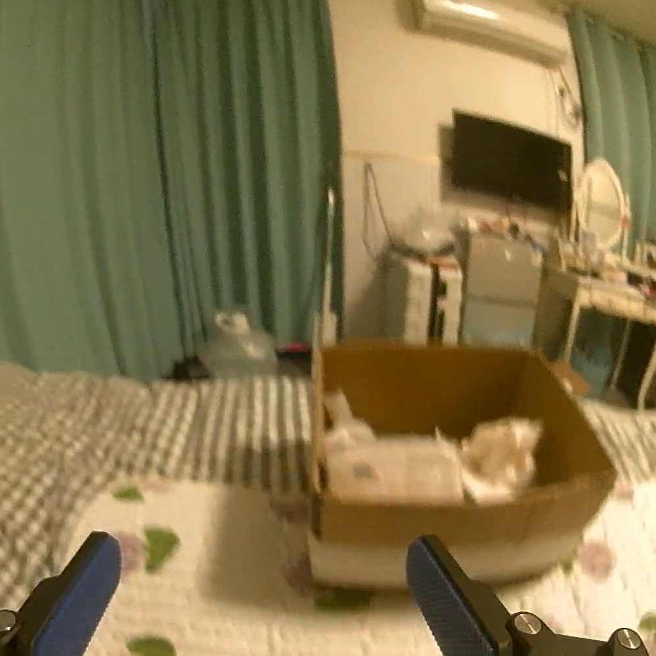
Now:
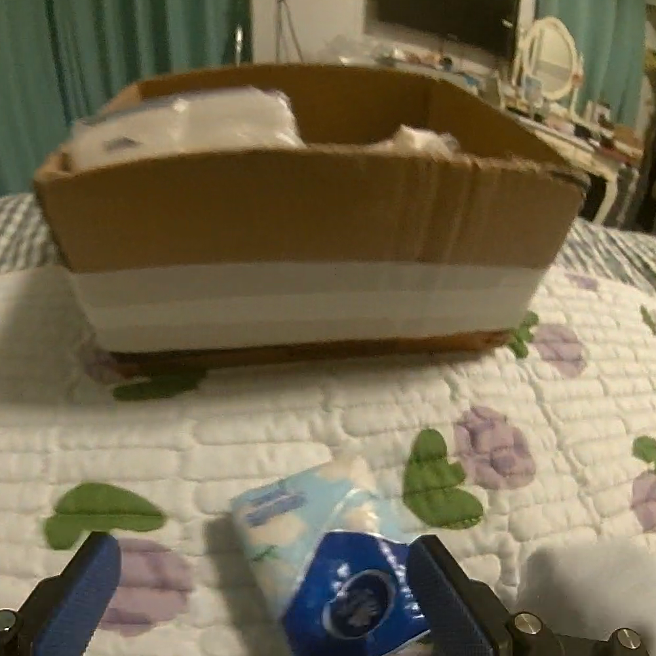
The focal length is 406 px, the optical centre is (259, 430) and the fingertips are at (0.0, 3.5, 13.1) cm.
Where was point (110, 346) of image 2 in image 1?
[325, 580]
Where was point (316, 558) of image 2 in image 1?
out of view
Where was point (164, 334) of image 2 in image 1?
[361, 577]
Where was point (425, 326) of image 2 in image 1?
[512, 568]
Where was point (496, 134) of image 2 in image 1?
[564, 418]
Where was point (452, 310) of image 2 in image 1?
[529, 559]
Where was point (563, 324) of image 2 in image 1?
[601, 540]
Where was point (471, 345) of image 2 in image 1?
[536, 571]
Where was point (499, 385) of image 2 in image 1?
[550, 596]
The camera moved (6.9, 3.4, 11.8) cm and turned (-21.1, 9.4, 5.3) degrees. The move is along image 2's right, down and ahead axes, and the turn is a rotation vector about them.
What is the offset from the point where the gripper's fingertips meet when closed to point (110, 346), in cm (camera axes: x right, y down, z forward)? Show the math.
In image 1: (325, 580)
Lens distortion: too large to triangulate
Depth ≈ 17.0 cm
Right of the camera ≈ -6.6 cm
Down from the camera ≈ -3.8 cm
Offset = (right, down, depth) - fingertips = (-6.6, -3.8, 17.0) - (0.0, 3.5, 13.1) = (-6.6, -7.3, 3.9) cm
Between the fingers? no
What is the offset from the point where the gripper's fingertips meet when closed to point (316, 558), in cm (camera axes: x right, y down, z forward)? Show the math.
In image 1: out of view, so can't triangulate
Depth ≈ 12.5 cm
Right of the camera ≈ 1.8 cm
Down from the camera ≈ 4.1 cm
Offset = (right, down, depth) - fingertips = (1.8, 4.1, 12.5) - (0.0, 3.5, 13.1) = (1.8, 0.6, -0.6) cm
Between the fingers? yes
